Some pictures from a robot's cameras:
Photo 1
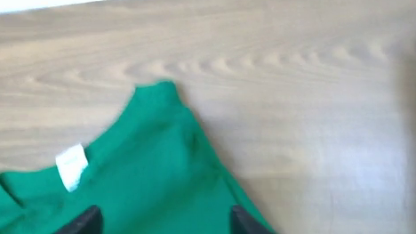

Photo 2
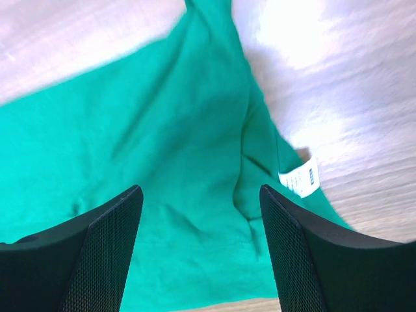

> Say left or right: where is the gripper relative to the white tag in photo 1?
Right.
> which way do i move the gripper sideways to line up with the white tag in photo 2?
Right.
